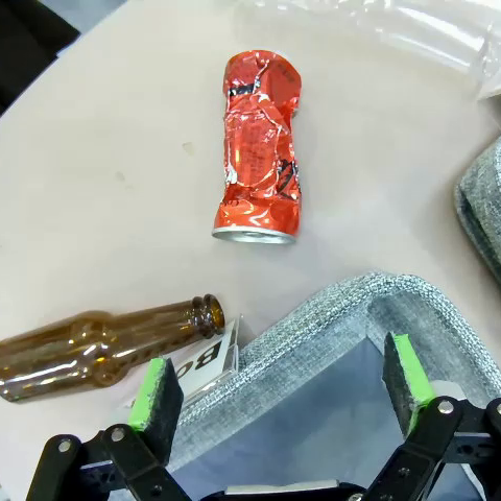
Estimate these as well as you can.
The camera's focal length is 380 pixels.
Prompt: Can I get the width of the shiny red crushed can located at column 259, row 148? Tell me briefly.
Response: Around 0.043 m across.

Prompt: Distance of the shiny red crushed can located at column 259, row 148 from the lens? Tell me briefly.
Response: 0.218 m or so.

